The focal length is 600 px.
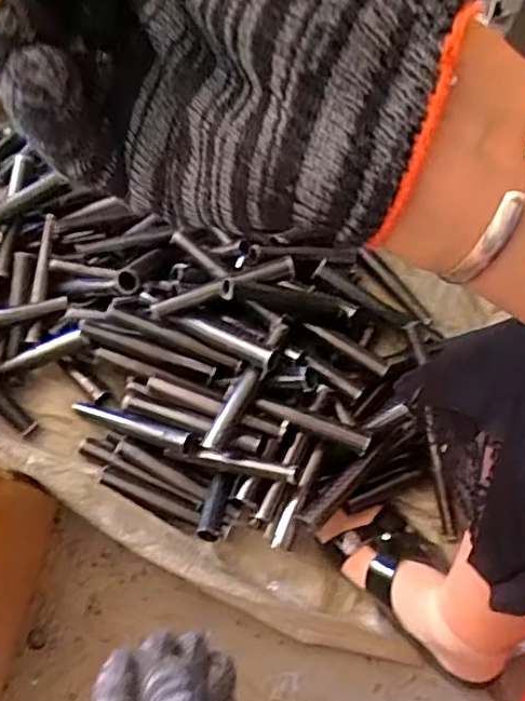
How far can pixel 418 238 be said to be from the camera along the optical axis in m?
0.180

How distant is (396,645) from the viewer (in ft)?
1.984

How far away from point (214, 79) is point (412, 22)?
53 millimetres

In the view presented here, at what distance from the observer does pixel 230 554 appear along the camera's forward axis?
0.629 metres

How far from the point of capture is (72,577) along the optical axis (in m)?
0.618

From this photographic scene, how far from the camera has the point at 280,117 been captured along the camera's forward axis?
0.530ft

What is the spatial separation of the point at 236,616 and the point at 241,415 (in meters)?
0.218

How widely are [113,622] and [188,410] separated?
0.782 feet

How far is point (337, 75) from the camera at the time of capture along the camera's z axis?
15.4 cm

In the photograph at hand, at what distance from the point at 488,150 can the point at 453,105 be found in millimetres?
16

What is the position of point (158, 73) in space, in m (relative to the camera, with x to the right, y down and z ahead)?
(-0.031, -0.080, 0.184)

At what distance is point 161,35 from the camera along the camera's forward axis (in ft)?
0.594

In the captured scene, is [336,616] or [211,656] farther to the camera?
[336,616]

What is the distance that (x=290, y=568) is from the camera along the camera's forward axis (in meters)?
0.633

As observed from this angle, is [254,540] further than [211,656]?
Yes

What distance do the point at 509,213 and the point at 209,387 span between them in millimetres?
498

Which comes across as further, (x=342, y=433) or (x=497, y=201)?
(x=342, y=433)

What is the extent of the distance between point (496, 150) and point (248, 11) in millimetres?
72

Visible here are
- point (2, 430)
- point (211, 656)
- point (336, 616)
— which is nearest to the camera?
point (211, 656)

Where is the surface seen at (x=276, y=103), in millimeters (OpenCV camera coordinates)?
(3, -63, 162)

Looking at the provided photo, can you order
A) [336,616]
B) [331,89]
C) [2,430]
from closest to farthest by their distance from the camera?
[331,89]
[336,616]
[2,430]

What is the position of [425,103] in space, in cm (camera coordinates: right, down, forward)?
(4.0, -6.0, 15.7)

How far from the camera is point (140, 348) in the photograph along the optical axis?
64.3 centimetres
